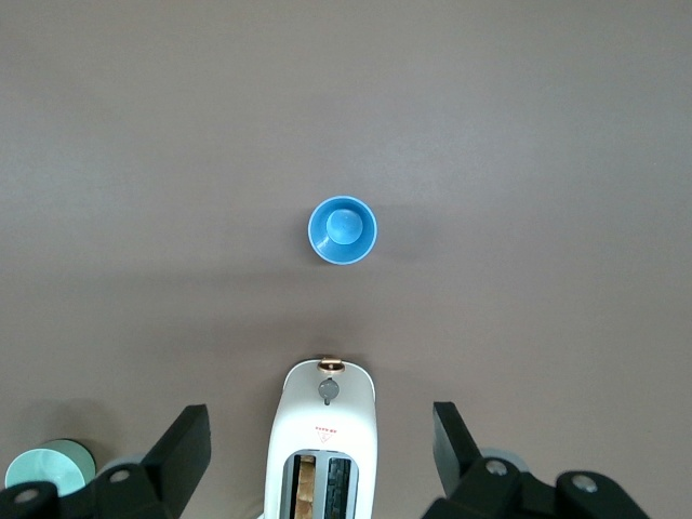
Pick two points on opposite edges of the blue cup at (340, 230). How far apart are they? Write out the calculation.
Actual size ≈ 8.8 cm
Edge pixels: (308, 230), (376, 230)
Size in pixels = 376 - 308 = 68 px
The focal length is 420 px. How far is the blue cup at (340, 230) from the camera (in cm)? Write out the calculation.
Depth = focal length · actual size / size in pixels = 420 · 8.8 / 68 = 54.4 cm
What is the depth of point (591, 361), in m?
0.631
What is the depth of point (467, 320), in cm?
62.7
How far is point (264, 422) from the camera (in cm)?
65.7
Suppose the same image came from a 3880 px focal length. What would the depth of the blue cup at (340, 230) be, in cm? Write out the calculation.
Depth = focal length · actual size / size in pixels = 3880 · 8.8 / 68 = 502.1 cm
